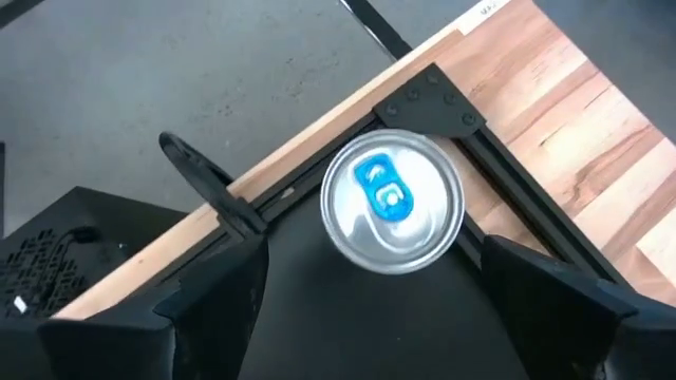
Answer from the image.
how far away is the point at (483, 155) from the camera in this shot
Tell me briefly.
The z-distance from the camera to the point at (483, 155) is 25 cm.
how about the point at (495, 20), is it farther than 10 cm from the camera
Yes.
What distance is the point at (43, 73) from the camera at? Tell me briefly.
The distance between the lens and the point at (43, 73) is 114 cm.
